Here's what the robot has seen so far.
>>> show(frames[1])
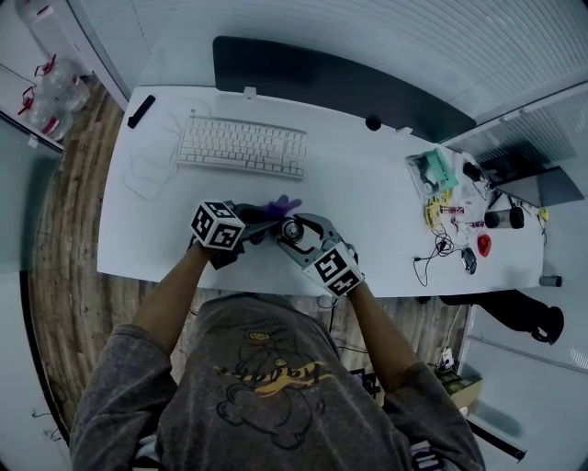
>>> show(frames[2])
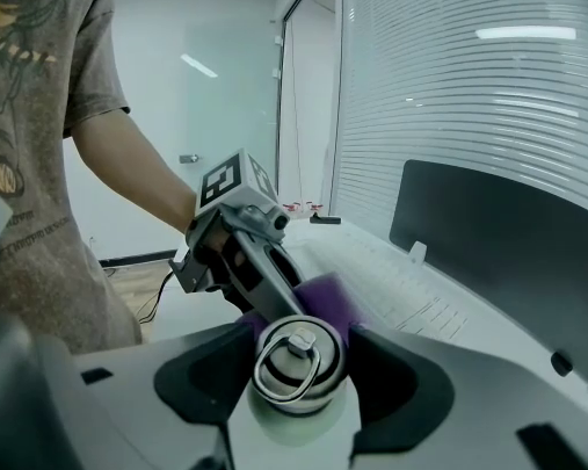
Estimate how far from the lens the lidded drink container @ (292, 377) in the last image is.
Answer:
72 mm
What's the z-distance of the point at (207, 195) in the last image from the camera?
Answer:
164 mm
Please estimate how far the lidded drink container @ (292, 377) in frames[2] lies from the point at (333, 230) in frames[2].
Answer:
544 mm
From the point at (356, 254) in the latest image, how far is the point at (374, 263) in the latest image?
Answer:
62 mm
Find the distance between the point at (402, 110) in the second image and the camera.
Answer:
394 mm
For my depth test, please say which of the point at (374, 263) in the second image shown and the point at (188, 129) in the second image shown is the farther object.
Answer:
The point at (188, 129) in the second image shown
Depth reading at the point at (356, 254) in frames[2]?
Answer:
423 mm
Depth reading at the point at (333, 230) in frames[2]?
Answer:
592 mm
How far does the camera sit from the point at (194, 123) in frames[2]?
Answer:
1246 mm
